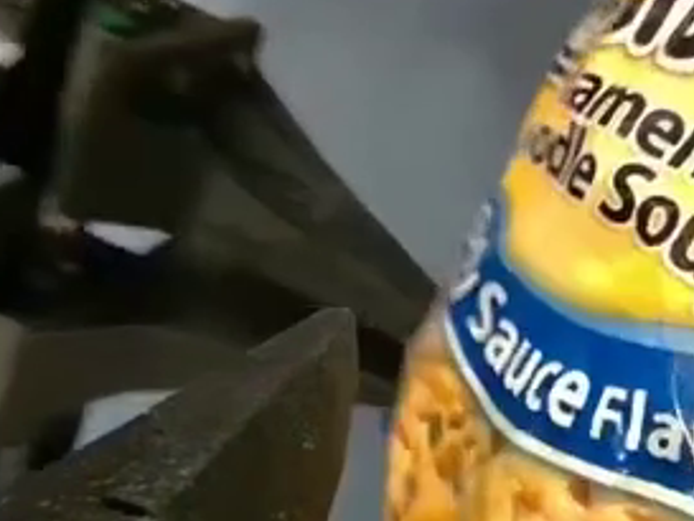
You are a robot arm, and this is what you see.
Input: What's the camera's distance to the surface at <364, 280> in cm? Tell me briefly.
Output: Somewhere near 15.4 centimetres.
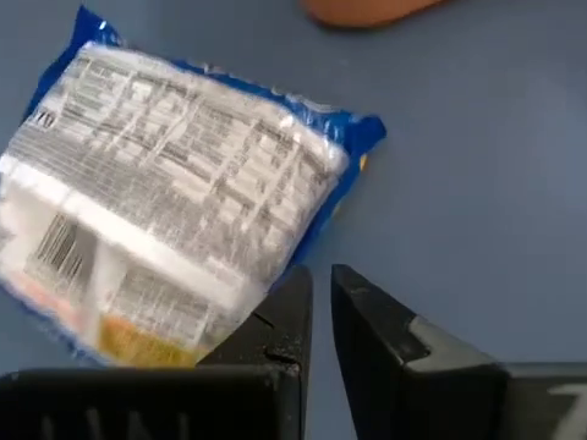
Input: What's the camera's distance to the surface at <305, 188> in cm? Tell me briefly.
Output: Somewhere near 11.6 centimetres.
